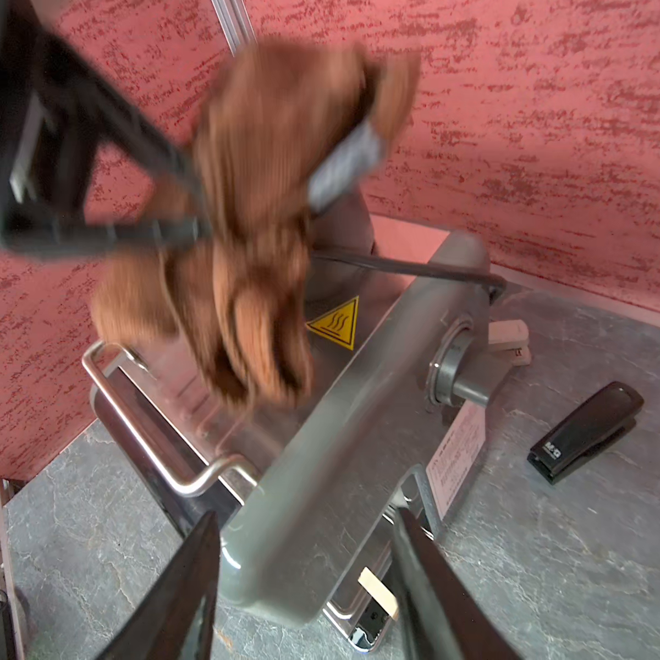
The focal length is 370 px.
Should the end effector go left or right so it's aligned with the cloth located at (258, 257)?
left
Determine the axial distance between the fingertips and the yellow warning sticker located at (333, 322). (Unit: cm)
10.9
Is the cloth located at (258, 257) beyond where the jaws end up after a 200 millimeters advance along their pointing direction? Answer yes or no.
no
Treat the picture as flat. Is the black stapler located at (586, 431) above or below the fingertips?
above
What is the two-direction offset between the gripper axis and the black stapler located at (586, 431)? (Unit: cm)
25.5 right, 14.1 down
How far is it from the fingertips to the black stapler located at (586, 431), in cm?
35.1
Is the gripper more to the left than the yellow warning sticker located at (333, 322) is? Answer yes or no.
yes
